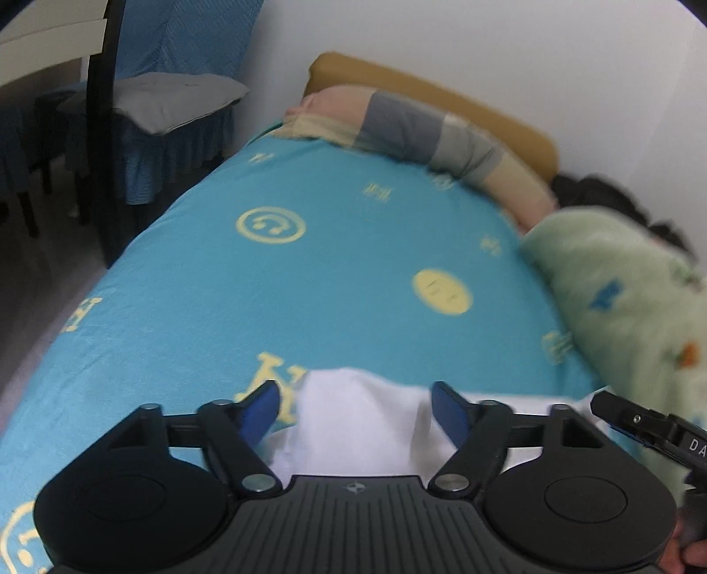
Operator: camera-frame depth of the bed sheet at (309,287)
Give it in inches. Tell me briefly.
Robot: Depth: 12.5 inches.
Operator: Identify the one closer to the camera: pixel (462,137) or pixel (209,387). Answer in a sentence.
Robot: Pixel (209,387) is closer.
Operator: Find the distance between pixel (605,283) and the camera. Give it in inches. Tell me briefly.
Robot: Estimated at 14.5 inches.
